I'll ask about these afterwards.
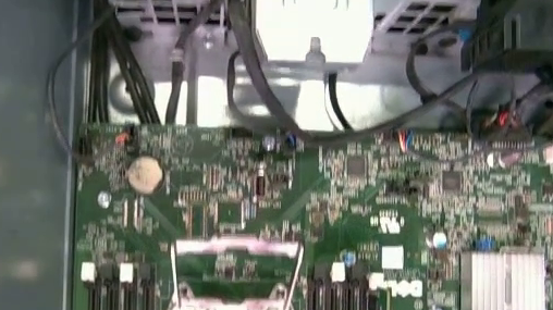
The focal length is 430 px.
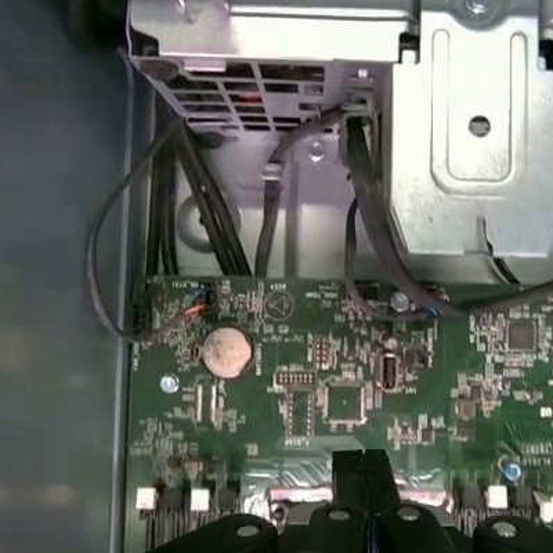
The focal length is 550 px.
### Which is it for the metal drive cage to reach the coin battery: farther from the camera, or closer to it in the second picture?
Farther.

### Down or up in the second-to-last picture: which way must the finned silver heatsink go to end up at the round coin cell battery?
Up.

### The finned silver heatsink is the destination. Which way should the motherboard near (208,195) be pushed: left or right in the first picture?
Right.

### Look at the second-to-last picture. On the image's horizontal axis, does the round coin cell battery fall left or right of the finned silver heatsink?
Left.

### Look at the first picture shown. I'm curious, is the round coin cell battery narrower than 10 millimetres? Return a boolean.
False

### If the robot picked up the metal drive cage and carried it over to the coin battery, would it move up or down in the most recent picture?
Down.

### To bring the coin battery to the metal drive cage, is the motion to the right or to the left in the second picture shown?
Right.

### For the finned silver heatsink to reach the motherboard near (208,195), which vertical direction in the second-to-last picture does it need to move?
Up.

